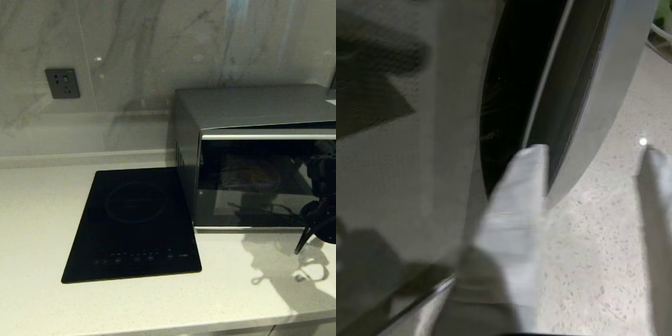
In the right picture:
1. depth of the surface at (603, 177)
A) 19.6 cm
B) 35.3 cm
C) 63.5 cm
B
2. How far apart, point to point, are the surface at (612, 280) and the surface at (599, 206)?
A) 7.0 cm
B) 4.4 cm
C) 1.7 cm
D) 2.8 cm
A
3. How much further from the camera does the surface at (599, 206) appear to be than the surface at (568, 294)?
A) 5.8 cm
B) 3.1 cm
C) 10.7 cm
A
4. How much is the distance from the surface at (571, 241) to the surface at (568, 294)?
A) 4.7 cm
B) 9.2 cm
A
